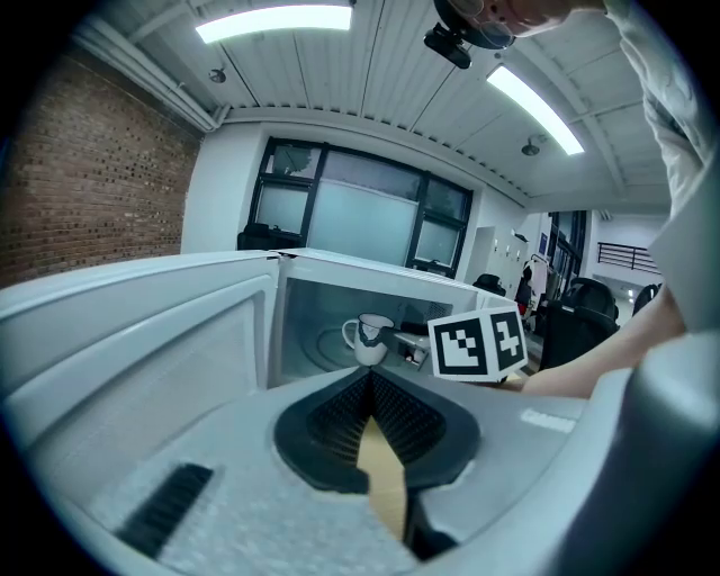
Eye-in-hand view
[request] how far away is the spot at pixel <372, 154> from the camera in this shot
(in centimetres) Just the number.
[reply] 213.3
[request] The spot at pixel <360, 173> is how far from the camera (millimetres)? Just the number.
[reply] 2191
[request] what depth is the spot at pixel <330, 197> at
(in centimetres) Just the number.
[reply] 220.5
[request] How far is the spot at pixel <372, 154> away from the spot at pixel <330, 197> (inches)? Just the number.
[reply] 36.5
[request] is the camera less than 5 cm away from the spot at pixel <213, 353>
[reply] no
